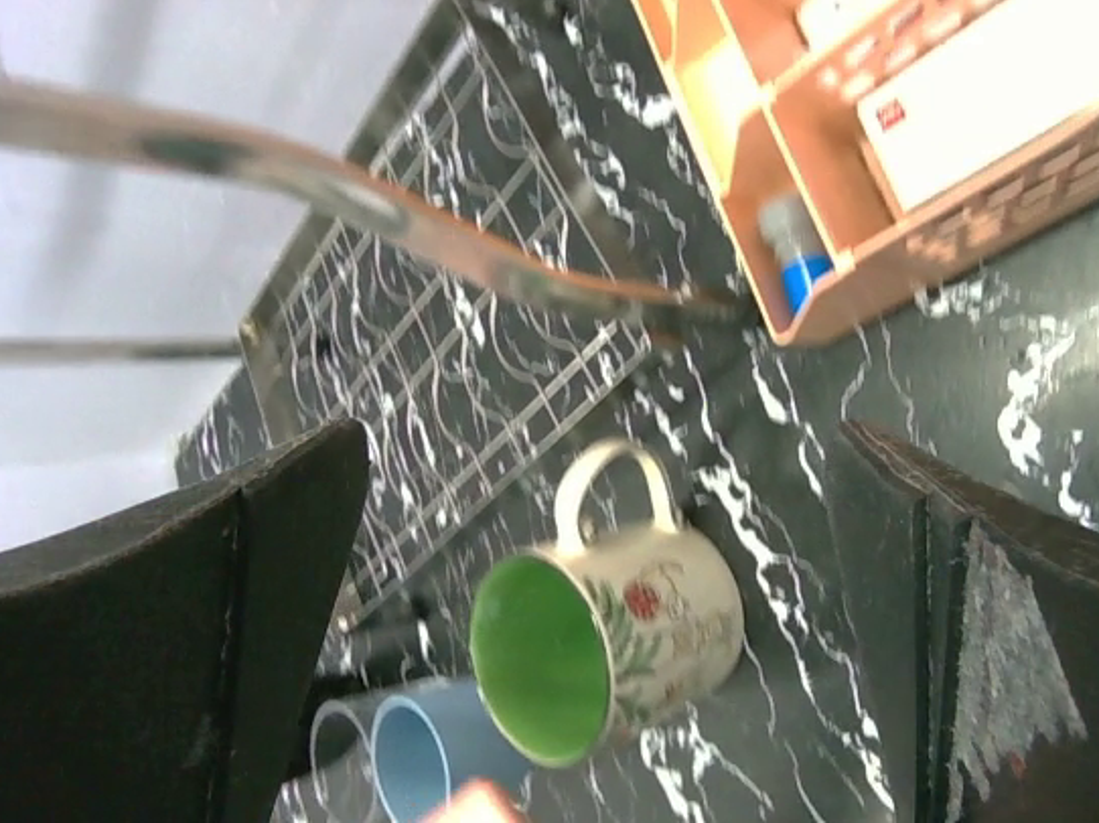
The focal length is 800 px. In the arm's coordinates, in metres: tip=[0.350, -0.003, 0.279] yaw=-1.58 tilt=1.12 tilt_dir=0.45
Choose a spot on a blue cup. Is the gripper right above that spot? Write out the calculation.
Blue cup: pixel (438, 712)
Spot straight below the gripper: (1017, 410)
Error right in the image ≈ -0.285 m
Error up in the image ≈ -0.175 m
Image right, in the arm's axes = (cos(yaw), sin(yaw)) = (cos(-1.58), sin(-1.58)) = (-0.009, -1.000)
Image up, in the arm's axes = (-sin(yaw), cos(yaw)) = (1.000, -0.009)
Move = error right · image right + error up · image up = -0.285 · (-0.009, -1.000) + (-0.175) · (1.000, -0.009) = (-0.172, 0.287) m
New position = tip + move = (0.350, -0.003) + (-0.172, 0.287) = (0.178, 0.284) m
Distance to move = √((-0.172)² + 0.287²) = 0.335 m
Lined up (within 0.02 m)? 0.335 ≥ 0.02, so no
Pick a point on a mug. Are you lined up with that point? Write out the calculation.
Mug: pixel (605, 631)
Spot straight below the gripper: (1017, 410)
Error right in the image ≈ -0.146 m
Error up in the image ≈ -0.099 m
Image right, in the arm's axes = (cos(yaw), sin(yaw)) = (cos(-1.58), sin(-1.58)) = (-0.009, -1.000)
Image up, in the arm's axes = (-sin(yaw), cos(yaw)) = (1.000, -0.009)
Move = error right · image right + error up · image up = -0.146 · (-0.009, -1.000) + (-0.099) · (1.000, -0.009) = (-0.098, 0.147) m
New position = tip + move = (0.350, -0.003) + (-0.098, 0.147) = (0.252, 0.144) m
Distance to move = √((-0.098)² + 0.147²) = 0.177 m
Lined up (within 0.02 m)? 0.177 ≥ 0.02, so no
